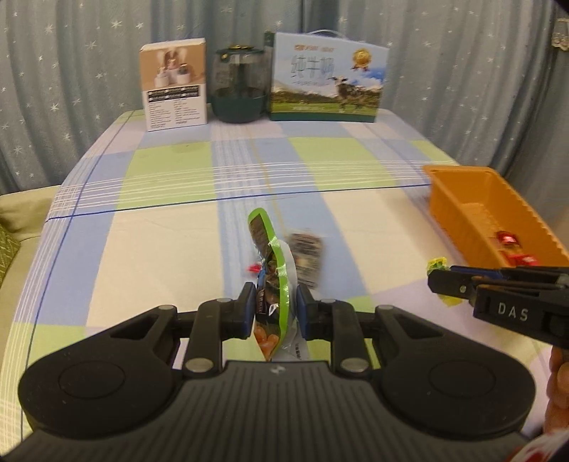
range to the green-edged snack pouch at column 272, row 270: 14.4 cm
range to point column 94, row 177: 37.1 cm
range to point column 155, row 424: 3.8 cm
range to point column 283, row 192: 37.1 cm
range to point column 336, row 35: 50.3 cm
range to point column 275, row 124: 54.0 cm
